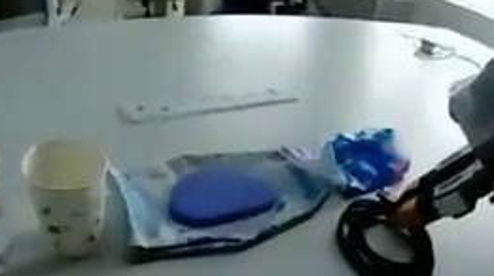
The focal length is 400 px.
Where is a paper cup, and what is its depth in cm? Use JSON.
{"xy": [67, 193], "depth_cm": 27.3}
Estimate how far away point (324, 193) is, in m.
0.398
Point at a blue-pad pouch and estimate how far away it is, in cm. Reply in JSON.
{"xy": [216, 201], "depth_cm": 38.2}
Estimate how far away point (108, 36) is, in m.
0.882
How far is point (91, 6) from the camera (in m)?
2.889
